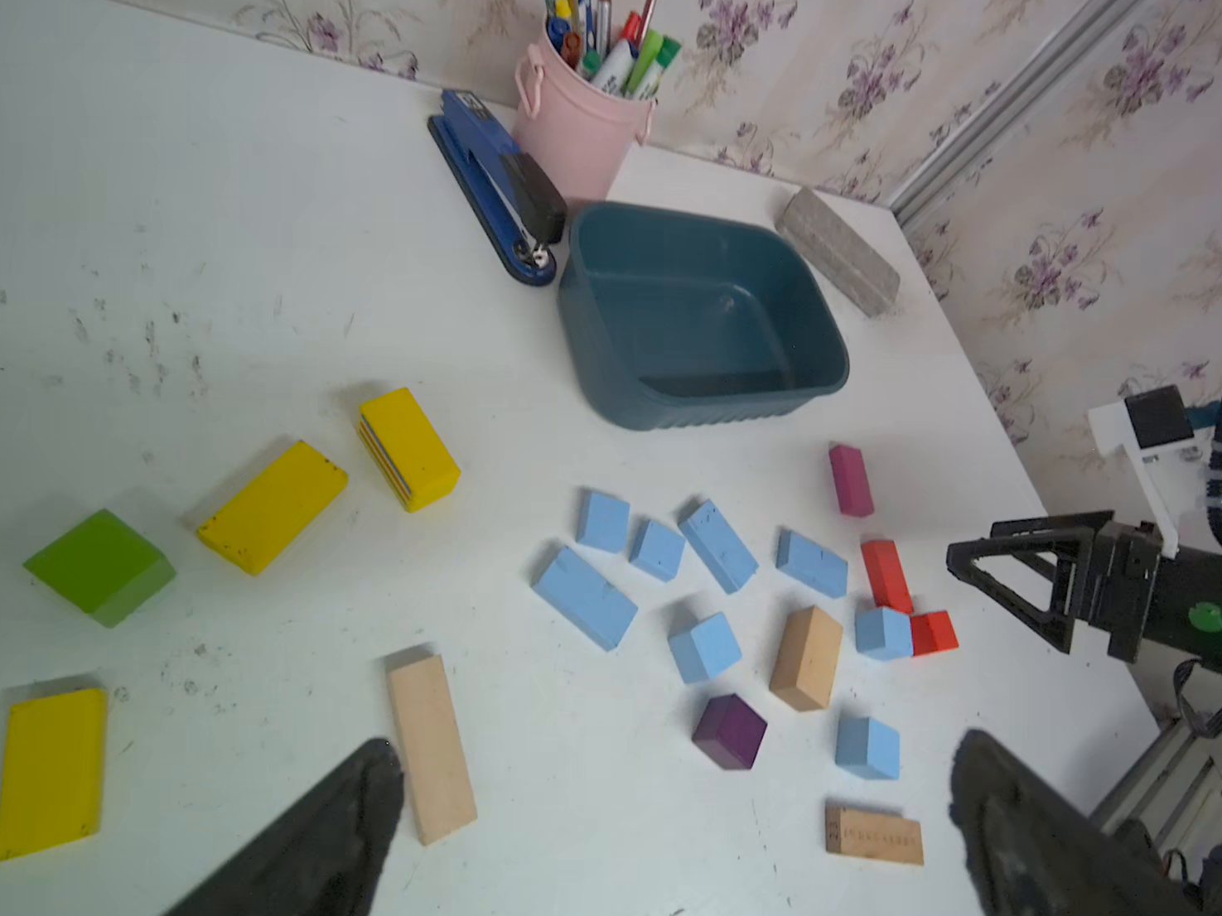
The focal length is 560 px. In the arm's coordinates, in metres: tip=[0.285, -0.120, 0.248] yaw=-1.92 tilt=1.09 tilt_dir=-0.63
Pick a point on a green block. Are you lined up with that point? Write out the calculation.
Green block: pixel (99, 567)
Spot straight below the gripper: (458, 792)
Offset right in the image ~ -0.156 m
Offset up in the image ~ 0.071 m
Image right, in the arm's axes = (cos(yaw), sin(yaw)) = (cos(-1.92), sin(-1.92)) = (-0.342, -0.940)
Image up, in the arm's axes = (-sin(yaw), cos(yaw)) = (0.940, -0.342)
Move = offset right * image right + offset up * image up = -0.156 * (-0.342, -0.940) + 0.071 * (0.940, -0.342) = (0.120, 0.122) m
New position = tip + move = (0.285, -0.120) + (0.120, 0.122) = (0.405, 0.002) m
Distance to move = sqrt(0.120**2 + 0.122**2) = 0.171 m
Lined up (within 0.02 m)? 0.171 >= 0.02, so no
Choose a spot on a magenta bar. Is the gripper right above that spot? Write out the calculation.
Magenta bar: pixel (849, 480)
Spot straight below the gripper: (458, 792)
Offset right in the image ~ 0.294 m
Offset up in the image ~ 0.232 m
Image right, in the arm's axes = (cos(yaw), sin(yaw)) = (cos(-1.92), sin(-1.92)) = (-0.342, -0.940)
Image up, in the arm's axes = (-sin(yaw), cos(yaw)) = (0.940, -0.342)
Move = offset right * image right + offset up * image up = 0.294 * (-0.342, -0.940) + 0.232 * (0.940, -0.342) = (0.118, -0.356) m
New position = tip + move = (0.285, -0.120) + (0.118, -0.356) = (0.403, -0.476) m
Distance to move = sqrt(0.118**2 + (-0.356)**2) = 0.375 m
Lined up (within 0.02 m)? 0.375 >= 0.02, so no
